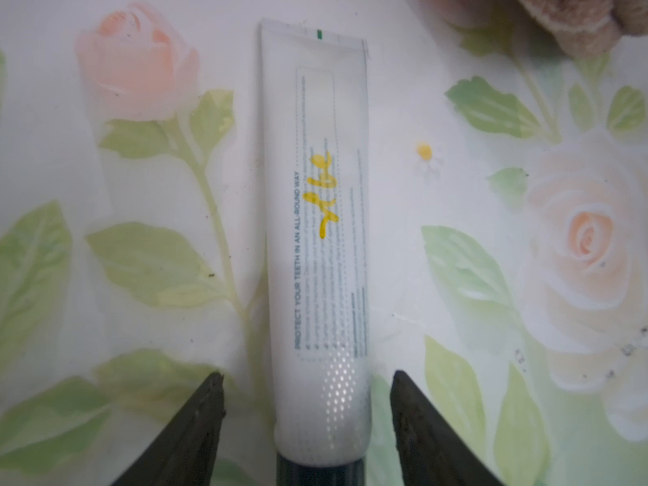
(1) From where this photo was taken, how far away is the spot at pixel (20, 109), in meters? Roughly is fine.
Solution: 0.09 m
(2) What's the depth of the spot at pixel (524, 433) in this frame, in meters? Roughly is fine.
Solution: 0.12 m
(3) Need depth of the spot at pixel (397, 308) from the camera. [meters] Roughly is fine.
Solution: 0.11 m
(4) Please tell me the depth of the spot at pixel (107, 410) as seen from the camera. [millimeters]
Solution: 88 mm
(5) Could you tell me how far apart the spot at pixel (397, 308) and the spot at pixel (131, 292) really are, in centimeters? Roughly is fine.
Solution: 10 cm
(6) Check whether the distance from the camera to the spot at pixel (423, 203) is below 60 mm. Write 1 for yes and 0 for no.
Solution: 0
